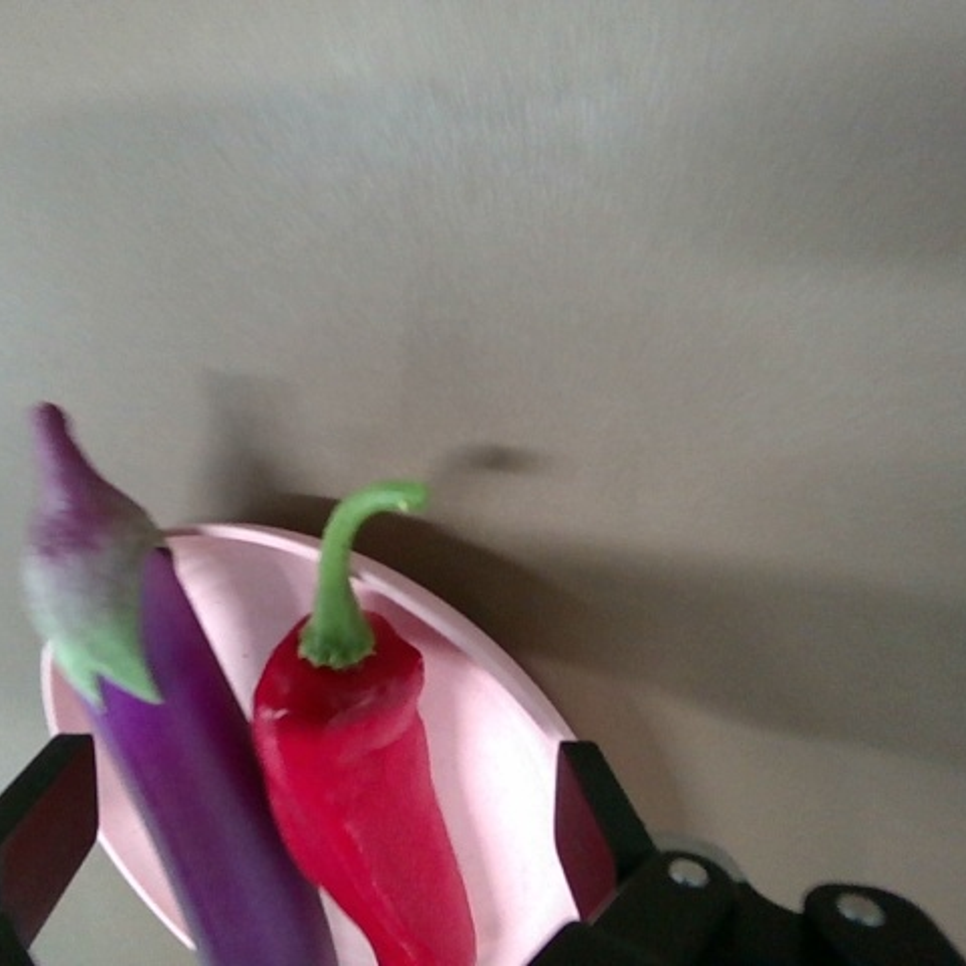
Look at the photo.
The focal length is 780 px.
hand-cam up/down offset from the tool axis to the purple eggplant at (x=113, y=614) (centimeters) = up by 3.3
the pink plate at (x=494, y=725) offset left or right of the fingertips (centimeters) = right by 4.1
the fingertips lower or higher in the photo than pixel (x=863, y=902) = higher
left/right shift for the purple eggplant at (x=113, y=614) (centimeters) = left by 4.9
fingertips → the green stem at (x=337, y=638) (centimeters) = 3.1
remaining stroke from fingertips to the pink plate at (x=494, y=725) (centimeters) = 4.1
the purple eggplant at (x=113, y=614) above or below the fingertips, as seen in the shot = above
